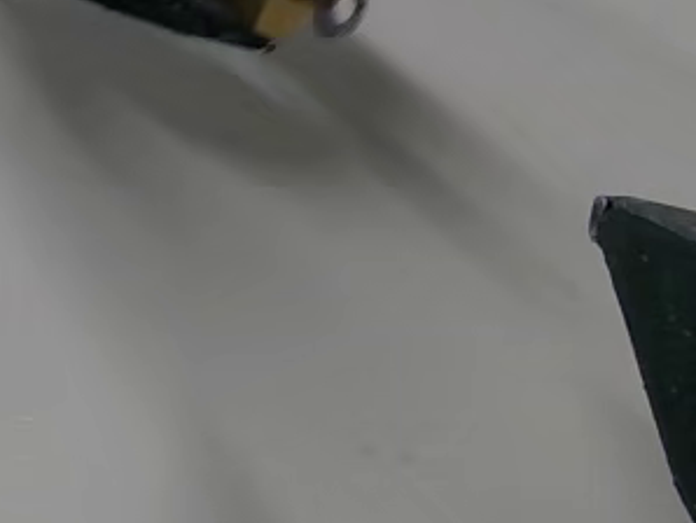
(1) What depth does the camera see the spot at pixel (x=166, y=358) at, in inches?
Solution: 7.2
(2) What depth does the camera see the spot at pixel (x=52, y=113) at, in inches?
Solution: 8.8
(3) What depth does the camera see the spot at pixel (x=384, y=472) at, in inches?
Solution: 6.6
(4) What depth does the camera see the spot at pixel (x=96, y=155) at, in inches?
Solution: 8.5
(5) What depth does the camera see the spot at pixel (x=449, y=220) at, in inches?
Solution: 7.7
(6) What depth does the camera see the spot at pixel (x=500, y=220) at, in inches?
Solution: 7.7
